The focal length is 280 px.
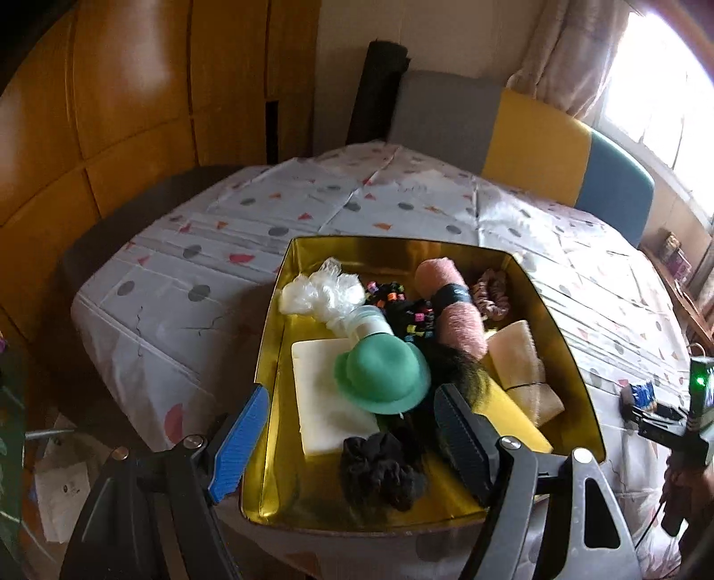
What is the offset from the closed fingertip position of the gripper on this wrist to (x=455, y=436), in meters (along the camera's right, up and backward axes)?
(0.038, -0.010, 0.045)

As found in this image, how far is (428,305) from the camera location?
24.0cm

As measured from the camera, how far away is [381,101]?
2.829 feet

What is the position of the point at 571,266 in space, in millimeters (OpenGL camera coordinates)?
(467, 94, -435)

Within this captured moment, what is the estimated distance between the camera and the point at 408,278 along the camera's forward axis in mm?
328

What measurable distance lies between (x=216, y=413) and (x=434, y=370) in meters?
0.183

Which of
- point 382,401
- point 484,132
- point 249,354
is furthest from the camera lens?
point 484,132

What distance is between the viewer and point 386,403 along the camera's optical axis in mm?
183

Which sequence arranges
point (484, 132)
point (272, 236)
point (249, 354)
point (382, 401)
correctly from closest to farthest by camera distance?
point (382, 401) → point (249, 354) → point (272, 236) → point (484, 132)

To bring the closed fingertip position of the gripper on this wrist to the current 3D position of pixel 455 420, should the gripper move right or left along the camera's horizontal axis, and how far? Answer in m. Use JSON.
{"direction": "right", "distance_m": 0.038}

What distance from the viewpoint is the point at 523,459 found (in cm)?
6.0

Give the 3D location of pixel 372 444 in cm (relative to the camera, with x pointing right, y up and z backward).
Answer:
(1.4, -8.8, -16.6)

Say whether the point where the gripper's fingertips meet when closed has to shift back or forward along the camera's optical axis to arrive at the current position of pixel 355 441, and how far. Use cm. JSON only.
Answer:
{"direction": "forward", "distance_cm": 3.9}

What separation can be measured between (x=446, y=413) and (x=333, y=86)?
1.519 metres

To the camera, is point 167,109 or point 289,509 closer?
point 289,509

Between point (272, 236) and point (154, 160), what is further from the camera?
point (154, 160)

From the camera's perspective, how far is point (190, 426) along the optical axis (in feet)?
0.619

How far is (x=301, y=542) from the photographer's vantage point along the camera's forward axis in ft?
0.474

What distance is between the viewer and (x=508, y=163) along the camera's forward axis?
29.57 inches

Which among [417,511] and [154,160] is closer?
[417,511]

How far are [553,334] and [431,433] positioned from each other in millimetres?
170

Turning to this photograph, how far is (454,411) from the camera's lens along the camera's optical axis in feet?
0.300

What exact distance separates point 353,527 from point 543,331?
10.19 inches

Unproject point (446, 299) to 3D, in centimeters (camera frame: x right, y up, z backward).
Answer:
(8.9, 1.1, -24.7)

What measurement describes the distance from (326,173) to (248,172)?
0.197 meters

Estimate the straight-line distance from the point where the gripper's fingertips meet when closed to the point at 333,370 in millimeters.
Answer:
90

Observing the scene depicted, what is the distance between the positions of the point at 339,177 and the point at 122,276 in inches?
18.66
